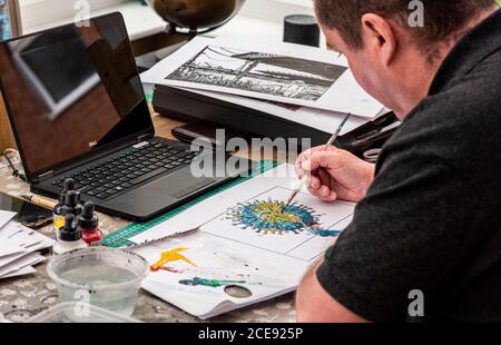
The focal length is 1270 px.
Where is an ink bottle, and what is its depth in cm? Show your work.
Position in the image: (61, 205)
Endpoints: (56, 237), (69, 178)
Size in pixels = sqrt((69 - 56)^2 + (237 - 178)^2) = 60 px
Real size ≈ 8.1 cm
Distance from the camera = focal length * real size / size in pixels = 1270 * 8.1 / 60 = 171.4 cm
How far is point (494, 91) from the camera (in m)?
1.411
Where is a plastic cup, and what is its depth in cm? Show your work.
Position in the image: (99, 277)
Endpoints: (47, 270), (140, 283)
Size in pixels = sqrt((140 - 47)^2 + (283 - 270)^2) = 94 px
Real size ≈ 11.7 cm
Distance from the camera = focal length * real size / size in pixels = 1270 * 11.7 / 94 = 158.1 cm
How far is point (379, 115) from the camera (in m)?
2.045
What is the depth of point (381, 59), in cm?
153.6
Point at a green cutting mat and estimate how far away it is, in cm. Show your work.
Position in the image: (143, 227)
Endpoints: (105, 245), (276, 163)
Size in pixels = sqrt((276 - 105)^2 + (245 - 163)^2) = 190 px
Real size ≈ 26.1 cm
Distance from the camera = focal length * real size / size in pixels = 1270 * 26.1 / 190 = 174.5 cm
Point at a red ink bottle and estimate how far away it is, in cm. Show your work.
Position in the image: (89, 226)
Endpoints: (86, 203), (92, 246)
Size in pixels = sqrt((92 - 86)^2 + (246 - 203)^2) = 43 px
Real size ≈ 5.8 cm
Distance from the camera = focal length * real size / size in pixels = 1270 * 5.8 / 43 = 171.3 cm
